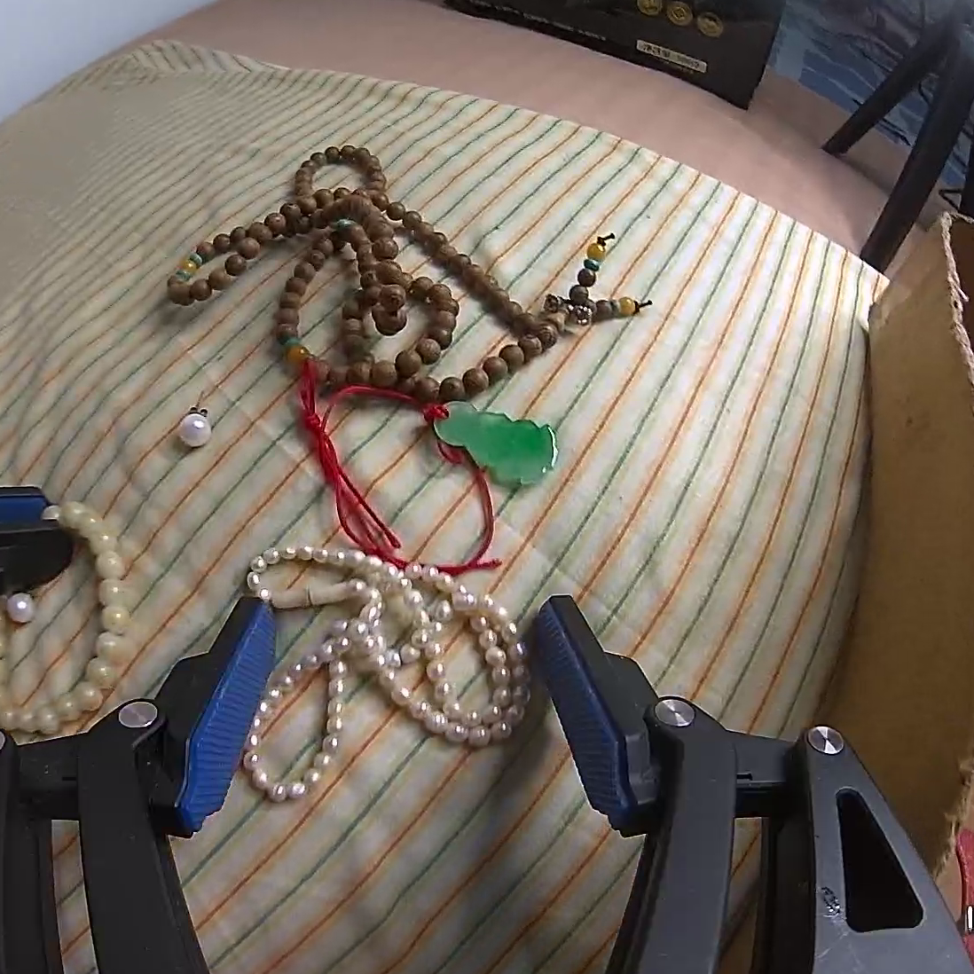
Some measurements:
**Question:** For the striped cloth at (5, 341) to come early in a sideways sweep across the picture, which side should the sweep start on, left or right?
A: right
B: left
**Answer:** B

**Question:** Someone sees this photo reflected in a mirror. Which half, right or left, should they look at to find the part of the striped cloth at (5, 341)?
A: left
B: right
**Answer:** B

